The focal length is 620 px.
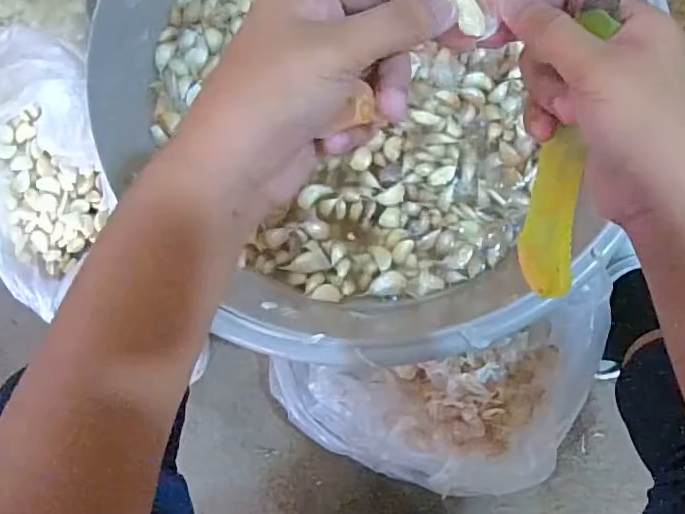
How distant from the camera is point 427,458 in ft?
1.882

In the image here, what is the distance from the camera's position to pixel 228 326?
1.721 feet

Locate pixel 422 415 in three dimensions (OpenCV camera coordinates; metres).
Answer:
(0.078, 0.158, 0.598)

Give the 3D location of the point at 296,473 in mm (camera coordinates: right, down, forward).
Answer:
(-63, 264, 732)

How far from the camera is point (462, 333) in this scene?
20.62 inches

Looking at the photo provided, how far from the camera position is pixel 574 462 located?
0.729m

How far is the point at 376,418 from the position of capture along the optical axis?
0.617 meters

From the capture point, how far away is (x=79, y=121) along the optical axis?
62.1 centimetres

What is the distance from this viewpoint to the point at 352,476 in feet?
2.400

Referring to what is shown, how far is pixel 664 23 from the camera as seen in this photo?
19.6cm

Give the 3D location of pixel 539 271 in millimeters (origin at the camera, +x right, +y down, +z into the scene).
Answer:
(93, 6, 281)

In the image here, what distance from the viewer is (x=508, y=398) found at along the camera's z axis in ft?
1.885
